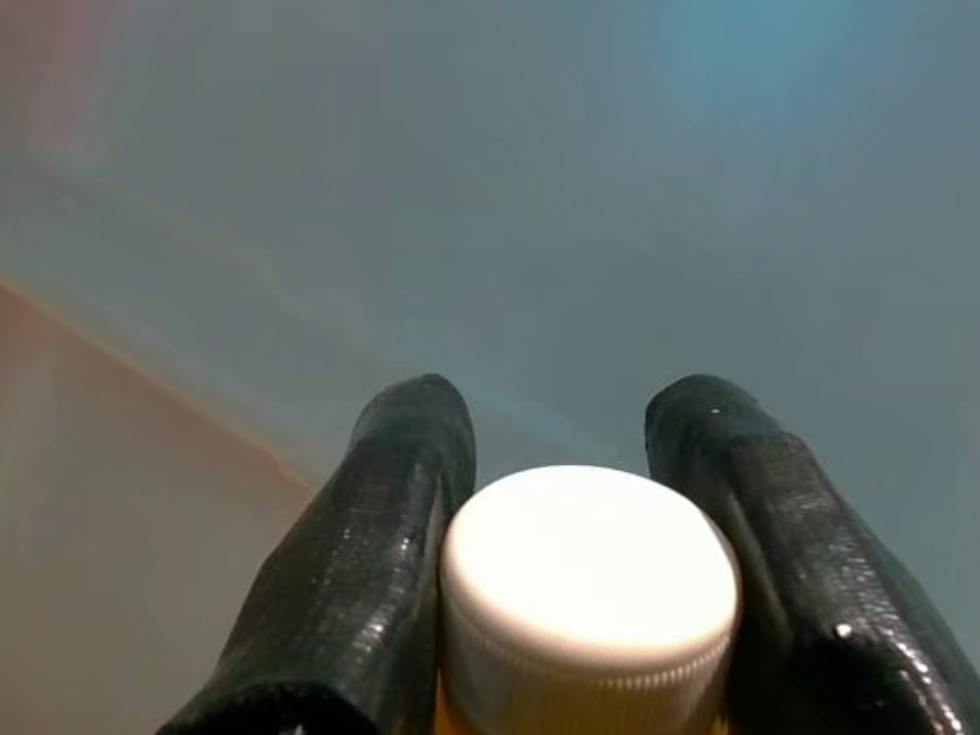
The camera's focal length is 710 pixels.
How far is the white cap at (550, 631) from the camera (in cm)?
6.3
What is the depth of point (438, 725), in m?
0.066
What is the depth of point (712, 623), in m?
0.060
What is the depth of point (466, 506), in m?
0.072
